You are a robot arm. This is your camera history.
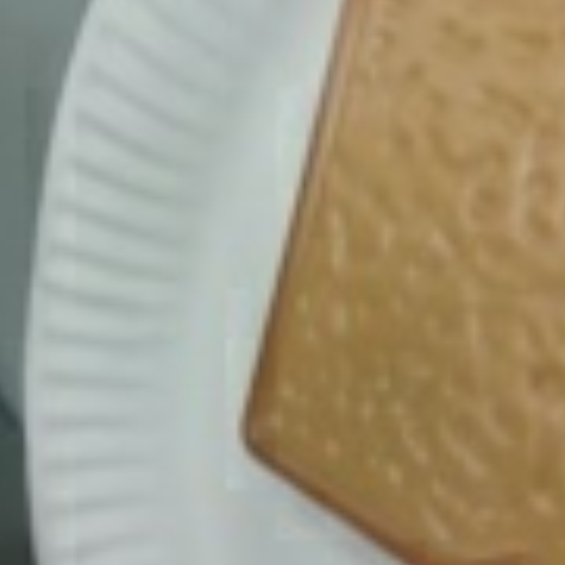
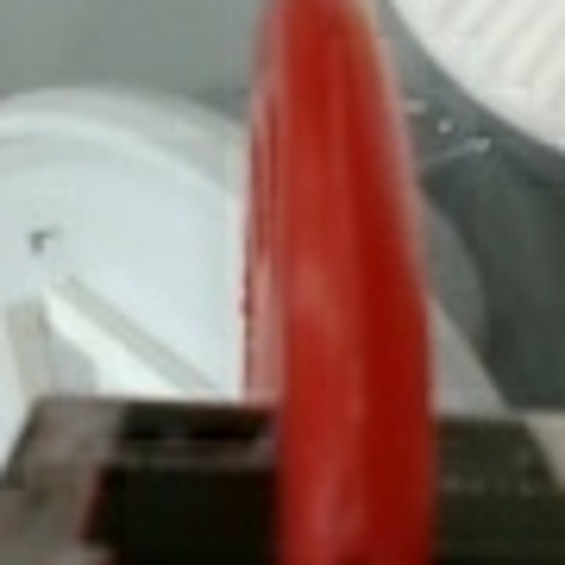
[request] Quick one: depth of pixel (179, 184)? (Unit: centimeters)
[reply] 19.9 cm
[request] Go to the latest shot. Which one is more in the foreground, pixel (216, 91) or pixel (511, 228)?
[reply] Pixel (511, 228)
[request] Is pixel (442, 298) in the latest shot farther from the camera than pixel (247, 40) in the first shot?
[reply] Yes
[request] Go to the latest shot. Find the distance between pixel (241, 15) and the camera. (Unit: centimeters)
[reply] 30.6 cm
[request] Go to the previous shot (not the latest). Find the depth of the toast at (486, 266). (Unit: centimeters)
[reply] 11.9 cm
